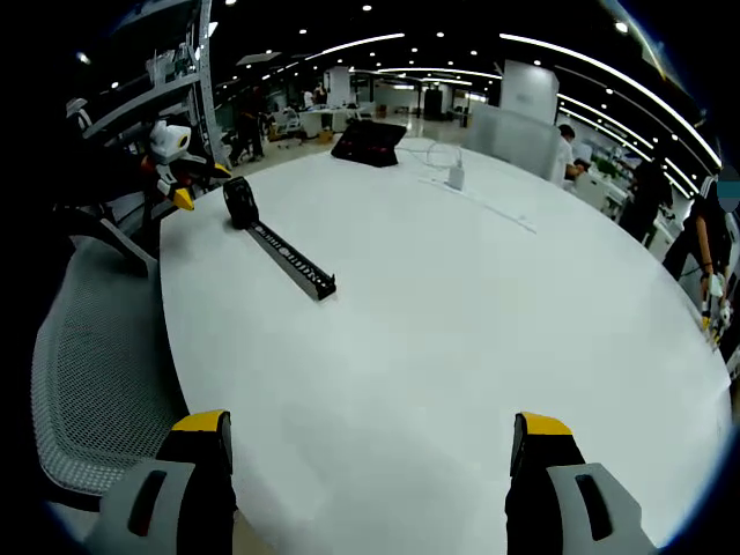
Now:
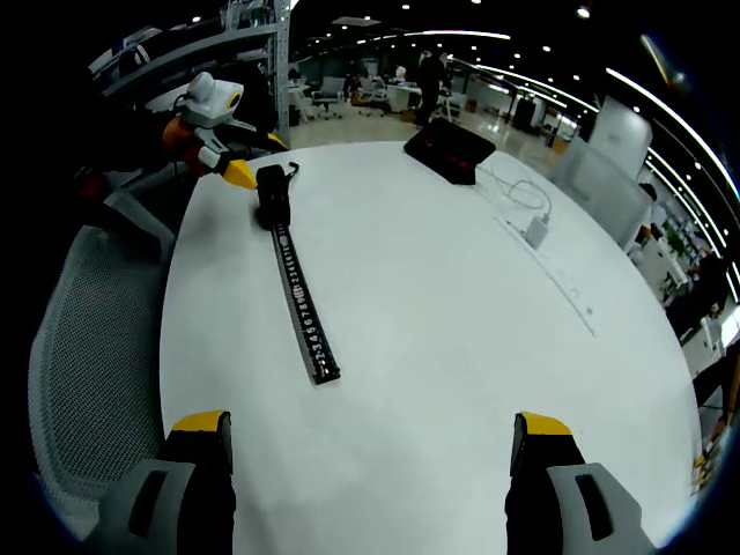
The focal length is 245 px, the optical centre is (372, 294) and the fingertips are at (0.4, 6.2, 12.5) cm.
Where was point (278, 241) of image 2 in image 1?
[254, 231]
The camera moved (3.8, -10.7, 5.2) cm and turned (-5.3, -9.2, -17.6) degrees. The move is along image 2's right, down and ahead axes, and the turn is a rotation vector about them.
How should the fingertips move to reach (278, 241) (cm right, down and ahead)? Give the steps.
In image 1: (254, 231)
Lens distortion: too large to triangulate
Depth ≈ 30.7 cm
Right of the camera ≈ -12.7 cm
Down from the camera ≈ -7.2 cm
From the fingertips = (right, down, depth) − fingertips = (-12.7, -7.2, 30.7) − (0.4, 6.2, 12.5) = (-13.1, -13.4, 18.2) cm
Between the fingers? no
